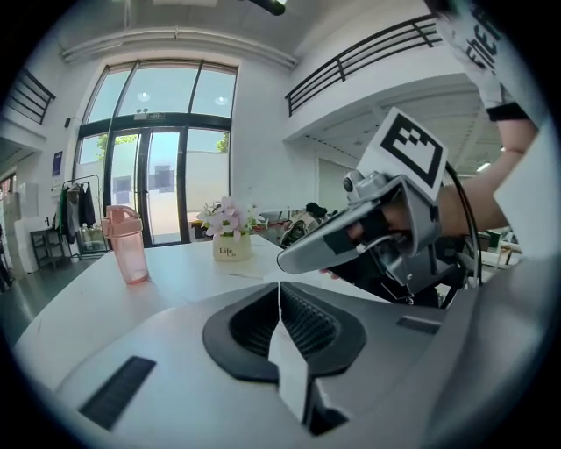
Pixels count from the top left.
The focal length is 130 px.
Identify the one closer to the camera: the surface at (187, 119) or the surface at (178, 260).
The surface at (178, 260) is closest.

Tell me how far into the scene the surface at (247, 129) sits, measured from the camera.
Roughly 2.32 m from the viewpoint.

Distance of the surface at (327, 201) from the lens?
Approximately 3.82 m.

What distance is the surface at (247, 218) from the camera at?
Roughly 0.35 m from the viewpoint.

If I drew a straight line from the surface at (187, 119) to the surface at (349, 140), how long would it be?
Straight line: 3.73 m.

Which sits in front relative to the camera, the surface at (349, 140) or the surface at (311, 309)?
I'd say the surface at (311, 309).

